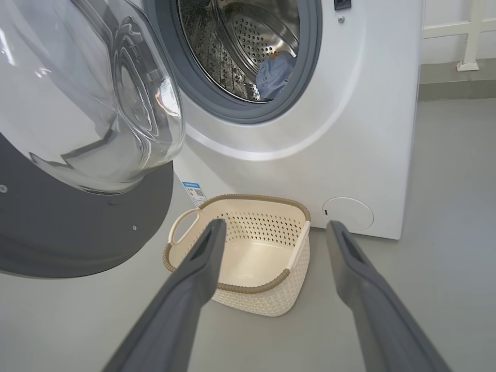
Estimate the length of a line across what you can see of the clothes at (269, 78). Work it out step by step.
Real size ≈ 10.8 cm
Edge pixels: (259, 93), (289, 53)
Size in the image = √((289 − 259)² + (93 − 53)²) = 50 px
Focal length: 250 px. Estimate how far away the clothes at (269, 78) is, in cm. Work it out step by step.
Depth = focal length × real size ÷ size in the image = 250 × 10.8 ÷ 50 = 54.0 cm
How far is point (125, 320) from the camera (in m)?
0.551
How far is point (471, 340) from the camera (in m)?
0.351
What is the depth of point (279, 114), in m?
0.461
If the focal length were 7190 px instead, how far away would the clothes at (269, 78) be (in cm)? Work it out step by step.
Depth = focal length × real size ÷ size in the image = 7190 × 10.8 ÷ 50 = 1553.0 cm
